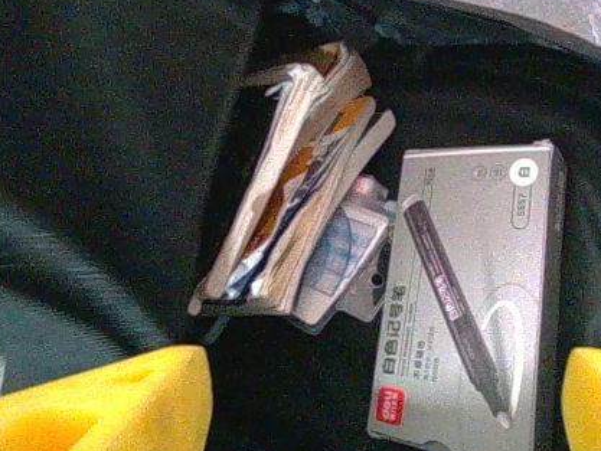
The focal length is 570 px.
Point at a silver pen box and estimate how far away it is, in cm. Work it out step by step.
Pixel: (474, 297)
Edges: (384, 294), (555, 310)
Span in pixels = √((555 − 384)² + (310 − 294)²) = 172 px
True span ≈ 8.7 cm
Depth = focal length × true span / span in pixels = 570 × 8.7 / 172 = 28.8 cm
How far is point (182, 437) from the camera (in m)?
0.082
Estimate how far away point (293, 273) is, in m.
0.293
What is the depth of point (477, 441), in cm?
24.6
